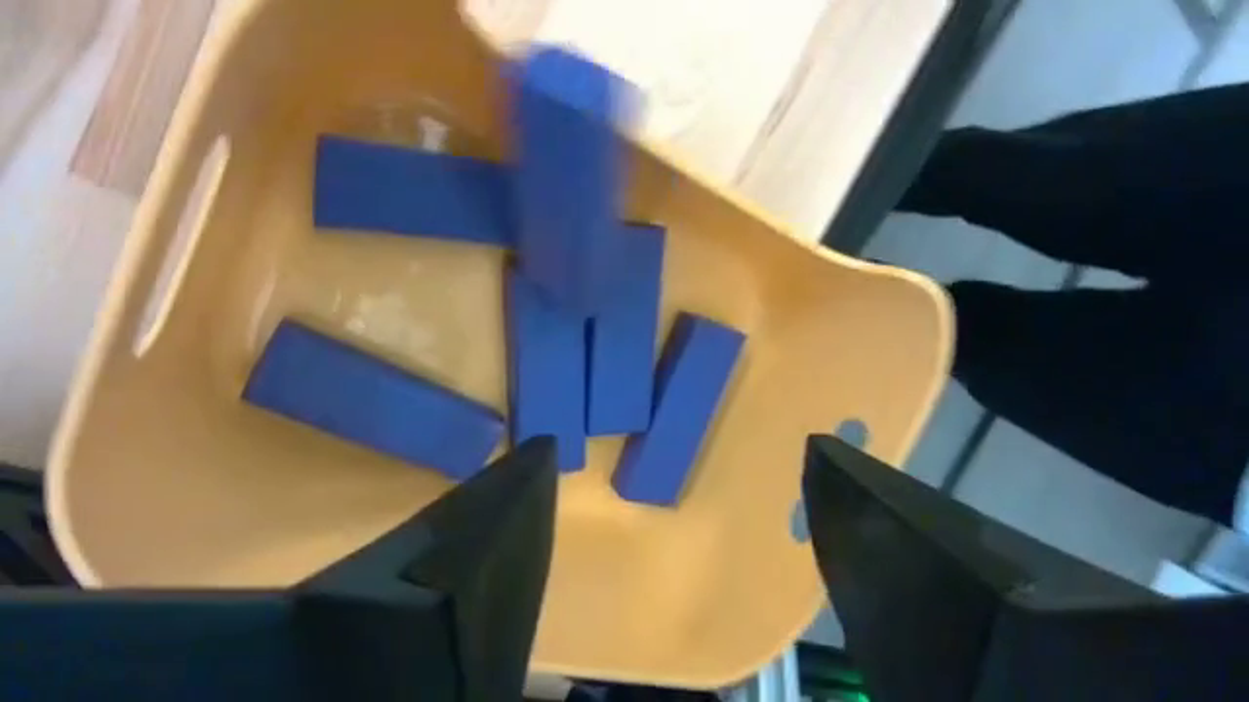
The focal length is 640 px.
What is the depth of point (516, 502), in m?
0.08
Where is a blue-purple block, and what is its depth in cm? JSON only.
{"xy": [543, 330], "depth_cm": 21.0}
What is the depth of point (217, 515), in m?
0.15
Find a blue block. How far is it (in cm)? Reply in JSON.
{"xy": [319, 381], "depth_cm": 18.4}
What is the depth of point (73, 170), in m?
0.16
